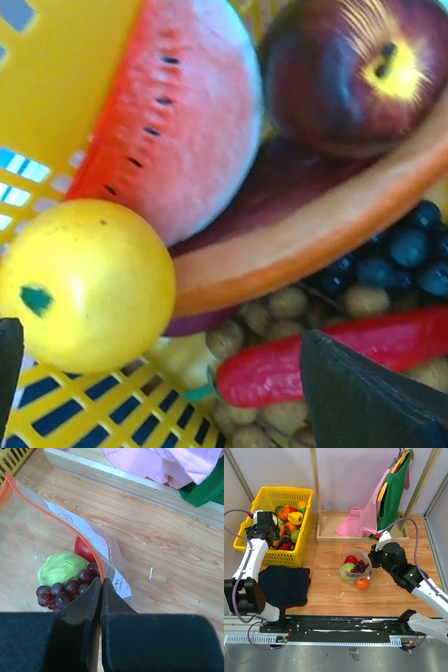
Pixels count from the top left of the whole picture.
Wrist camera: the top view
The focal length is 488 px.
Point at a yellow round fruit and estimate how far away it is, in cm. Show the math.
Pixel: (85, 285)
Opposite edges: (36, 216), (137, 356)
Size in pixels = √((137 - 36)² + (356 - 216)²) = 173 px
Physical size ≈ 7.5 cm
Distance from the camera = focal length × physical size / size in pixels = 488 × 7.5 / 173 = 21.2 cm
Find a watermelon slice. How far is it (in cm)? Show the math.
Pixel: (184, 112)
Opposite edges: (114, 82), (260, 140)
Size in pixels = √((260 - 114)² + (140 - 82)²) = 157 px
Physical size ≈ 7.3 cm
Distance from the camera = focal length × physical size / size in pixels = 488 × 7.3 / 157 = 22.7 cm
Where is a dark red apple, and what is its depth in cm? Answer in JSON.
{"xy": [360, 49], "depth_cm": 17.9}
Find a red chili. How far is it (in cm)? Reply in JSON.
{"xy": [395, 342], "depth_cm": 22.7}
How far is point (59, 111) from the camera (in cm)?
20.0
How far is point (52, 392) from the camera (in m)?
0.215
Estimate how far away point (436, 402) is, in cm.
9.0
